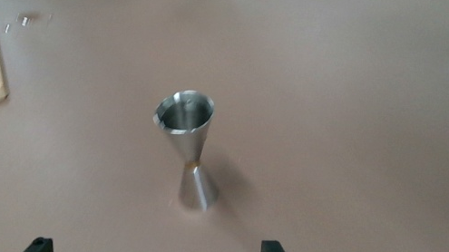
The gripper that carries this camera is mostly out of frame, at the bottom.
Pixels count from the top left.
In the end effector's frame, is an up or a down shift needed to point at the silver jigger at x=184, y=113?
up
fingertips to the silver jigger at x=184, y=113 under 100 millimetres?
nope
